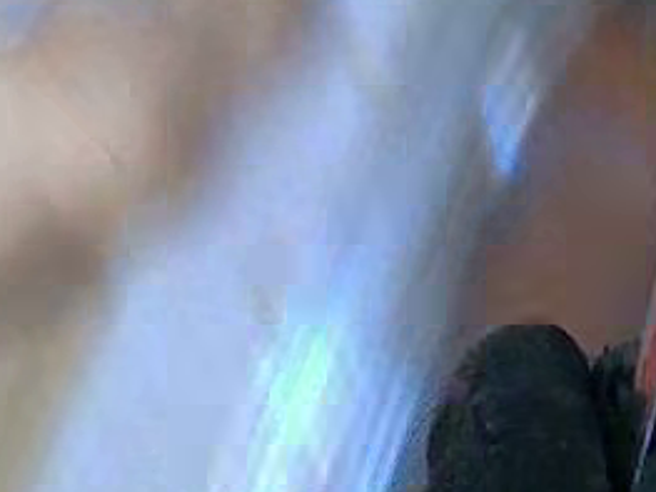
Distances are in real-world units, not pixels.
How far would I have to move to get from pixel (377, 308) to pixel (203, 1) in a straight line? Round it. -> roughly 15 cm
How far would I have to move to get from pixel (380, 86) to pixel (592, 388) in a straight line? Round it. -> roughly 41 cm
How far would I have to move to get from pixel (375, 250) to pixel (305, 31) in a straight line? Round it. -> roughly 12 cm
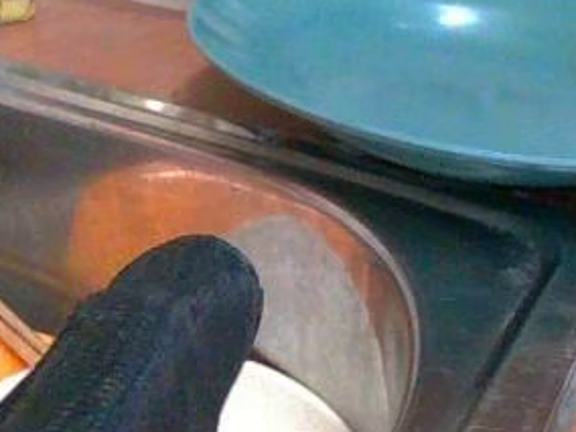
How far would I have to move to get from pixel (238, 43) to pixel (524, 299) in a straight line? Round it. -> roughly 17 cm
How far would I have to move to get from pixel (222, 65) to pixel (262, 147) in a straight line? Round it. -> roughly 4 cm
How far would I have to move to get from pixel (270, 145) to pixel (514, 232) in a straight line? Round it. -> roughly 11 cm
